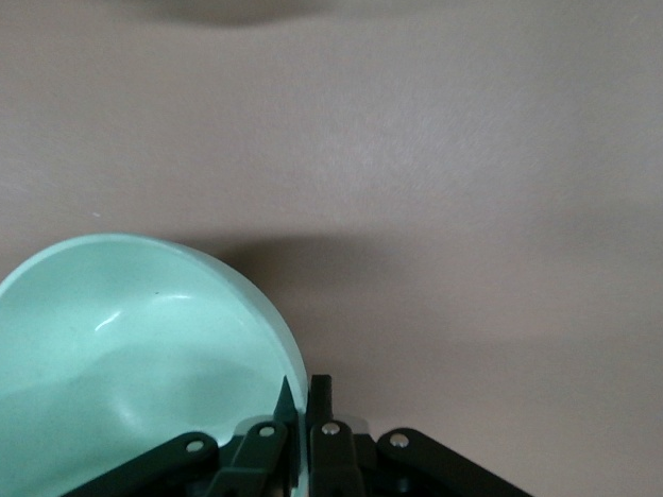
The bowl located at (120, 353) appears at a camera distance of 182 millimeters.
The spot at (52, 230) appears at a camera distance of 196 millimeters.
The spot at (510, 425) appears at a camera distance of 206 millimeters.
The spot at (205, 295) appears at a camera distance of 178 millimeters.
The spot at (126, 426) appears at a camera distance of 183 millimeters.
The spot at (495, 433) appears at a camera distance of 206 millimeters.
